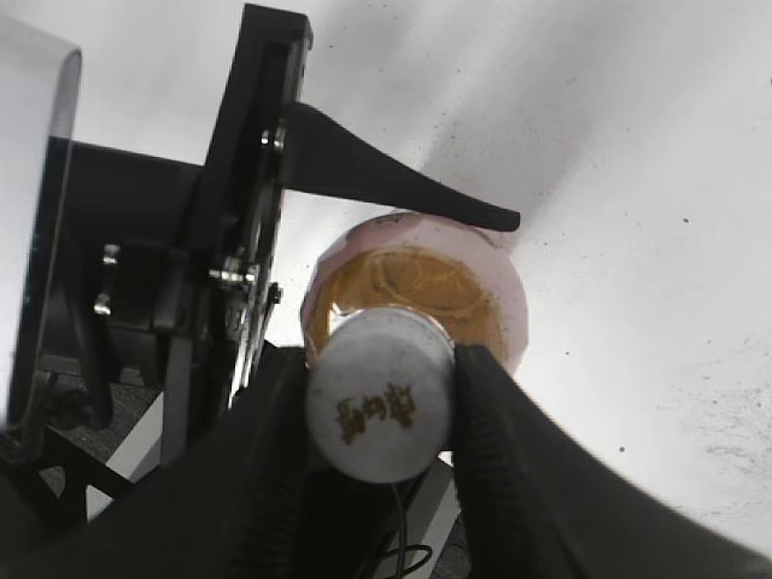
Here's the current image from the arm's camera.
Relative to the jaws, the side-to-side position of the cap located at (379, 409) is 0.1 centimeters to the left.
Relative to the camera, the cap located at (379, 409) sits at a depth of 10.6 centimeters.
